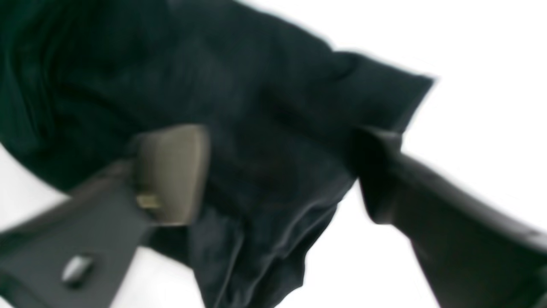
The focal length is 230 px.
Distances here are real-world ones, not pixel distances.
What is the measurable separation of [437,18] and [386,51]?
0.055 metres

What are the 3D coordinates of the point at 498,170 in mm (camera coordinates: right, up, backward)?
(211, -15, -217)

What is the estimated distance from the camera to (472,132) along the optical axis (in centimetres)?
22.0

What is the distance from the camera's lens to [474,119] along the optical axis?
0.719 ft

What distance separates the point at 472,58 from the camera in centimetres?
21.8

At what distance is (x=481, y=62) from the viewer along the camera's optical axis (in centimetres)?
21.7

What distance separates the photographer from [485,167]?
21.9cm

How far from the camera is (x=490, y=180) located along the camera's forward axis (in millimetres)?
218

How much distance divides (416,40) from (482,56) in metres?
0.062

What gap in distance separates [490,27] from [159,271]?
15.84 inches

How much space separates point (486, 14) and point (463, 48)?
0.122ft

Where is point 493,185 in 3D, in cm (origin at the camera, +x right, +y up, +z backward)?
(20.7, -2.9, -21.8)

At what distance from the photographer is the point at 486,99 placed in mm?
218

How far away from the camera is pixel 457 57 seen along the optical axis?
219 millimetres

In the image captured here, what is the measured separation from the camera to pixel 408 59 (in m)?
0.222

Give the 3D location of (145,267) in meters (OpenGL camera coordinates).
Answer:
(-0.135, -0.118, -0.244)
